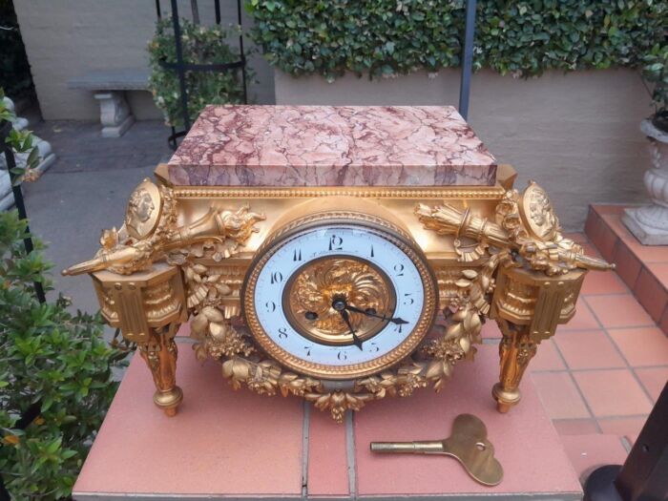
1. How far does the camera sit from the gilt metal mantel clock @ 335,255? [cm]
50.9 cm
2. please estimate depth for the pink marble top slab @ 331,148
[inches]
21.3 in
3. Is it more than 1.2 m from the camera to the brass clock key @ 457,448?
No
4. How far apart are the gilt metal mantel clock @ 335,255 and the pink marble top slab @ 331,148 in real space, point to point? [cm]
7.8 cm
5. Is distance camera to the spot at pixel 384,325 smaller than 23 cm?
No
